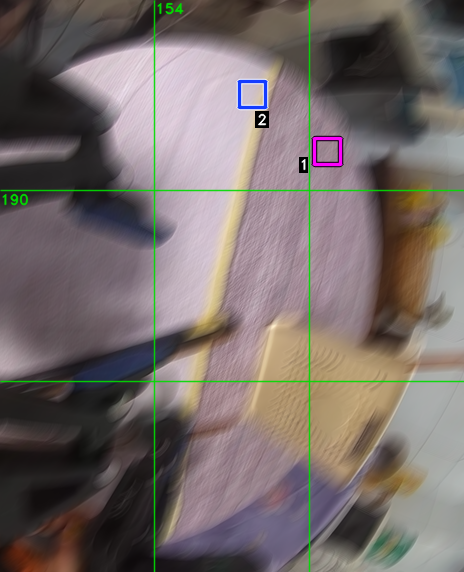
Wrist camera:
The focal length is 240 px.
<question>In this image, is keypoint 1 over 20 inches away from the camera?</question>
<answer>No</answer>
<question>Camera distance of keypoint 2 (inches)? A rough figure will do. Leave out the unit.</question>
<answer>7</answer>
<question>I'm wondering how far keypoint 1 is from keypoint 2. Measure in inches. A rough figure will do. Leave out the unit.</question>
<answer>6</answer>
